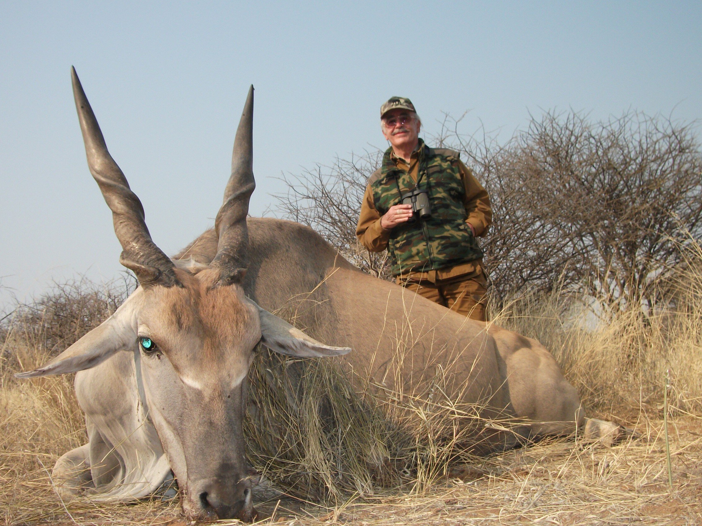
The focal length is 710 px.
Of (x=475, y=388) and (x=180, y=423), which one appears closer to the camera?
(x=180, y=423)

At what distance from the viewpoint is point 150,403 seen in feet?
9.92

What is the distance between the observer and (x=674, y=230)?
8687mm

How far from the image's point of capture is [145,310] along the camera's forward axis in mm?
2991

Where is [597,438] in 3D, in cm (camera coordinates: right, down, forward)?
(158, 113, 463)

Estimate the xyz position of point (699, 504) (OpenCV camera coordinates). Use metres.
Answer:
(1.46, 1.02, 3.05)

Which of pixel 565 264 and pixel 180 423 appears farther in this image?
pixel 565 264

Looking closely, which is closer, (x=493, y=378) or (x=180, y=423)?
(x=180, y=423)

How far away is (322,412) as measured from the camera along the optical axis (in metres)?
3.80

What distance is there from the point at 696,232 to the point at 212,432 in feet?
26.0

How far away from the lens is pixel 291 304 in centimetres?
410

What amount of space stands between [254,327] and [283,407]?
796mm

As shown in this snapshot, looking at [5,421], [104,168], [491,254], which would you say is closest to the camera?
[104,168]

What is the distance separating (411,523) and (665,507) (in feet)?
3.56

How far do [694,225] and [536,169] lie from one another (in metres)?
2.03

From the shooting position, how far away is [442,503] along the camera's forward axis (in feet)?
10.6

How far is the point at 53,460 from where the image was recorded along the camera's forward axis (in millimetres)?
3978

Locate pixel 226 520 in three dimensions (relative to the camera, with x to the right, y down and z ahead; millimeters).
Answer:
(-487, 1010, 2755)

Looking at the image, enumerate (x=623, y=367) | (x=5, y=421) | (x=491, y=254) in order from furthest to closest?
(x=491, y=254) > (x=623, y=367) > (x=5, y=421)

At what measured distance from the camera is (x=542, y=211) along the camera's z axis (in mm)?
8648

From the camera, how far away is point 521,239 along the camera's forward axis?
8.45 metres

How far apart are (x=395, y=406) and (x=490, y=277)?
4651mm

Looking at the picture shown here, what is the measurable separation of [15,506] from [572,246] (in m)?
7.15
